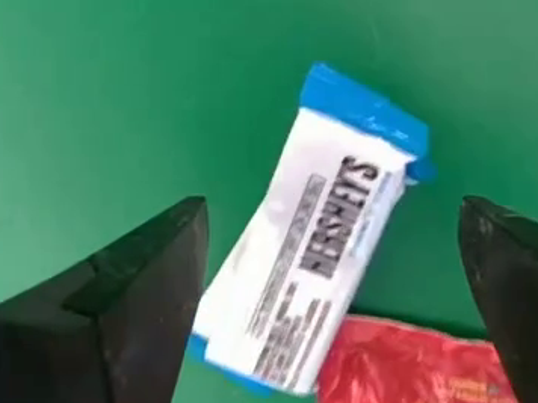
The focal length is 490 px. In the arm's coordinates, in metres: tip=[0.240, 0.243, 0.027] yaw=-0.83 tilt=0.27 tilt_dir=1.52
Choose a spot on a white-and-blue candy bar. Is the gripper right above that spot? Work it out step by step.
White-and-blue candy bar: pixel (316, 237)
Where the gripper would land: (343, 200)
Offset right in the picture ≈ -0.007 m
Offset up in the picture ≈ -0.010 m
Picture right, in the arm's axes = (cos(yaw), sin(yaw)) = (cos(-0.83), sin(-0.83)) = (0.675, -0.738)
Picture up, in the arm's axes = (-sin(yaw), cos(yaw)) = (0.738, 0.675)
Move = offset right * picture right + offset up * picture up = -0.007 * (0.675, -0.738) + (-0.010) * (0.738, 0.675) = (-0.012, -0.002) m
New position = tip + move = (0.240, 0.243) + (-0.012, -0.002) = (0.228, 0.241) m
Length of the move = sqrt((-0.012)^2 + (-0.002)^2) = 0.012 m
Lined up (within 0.02 m)? 0.012 < 0.02, so yes
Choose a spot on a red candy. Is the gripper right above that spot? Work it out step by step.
Red candy: pixel (429, 373)
Where the gripper would land: (343, 200)
Offset right in the picture ≈ 0.024 m
Offset up in the picture ≈ -0.053 m
Picture right, in the arm's axes = (cos(yaw), sin(yaw)) = (cos(-0.83), sin(-0.83)) = (0.675, -0.738)
Picture up, in the arm's axes = (-sin(yaw), cos(yaw)) = (0.738, 0.675)
Move = offset right * picture right + offset up * picture up = 0.024 * (0.675, -0.738) + (-0.053) * (0.738, 0.675) = (-0.023, -0.053) m
New position = tip + move = (0.240, 0.243) + (-0.023, -0.053) = (0.217, 0.190) m
Length of the move = sqrt((-0.023)^2 + (-0.053)^2) = 0.058 m
Lined up (within 0.02 m)? 0.058 >= 0.02, so no
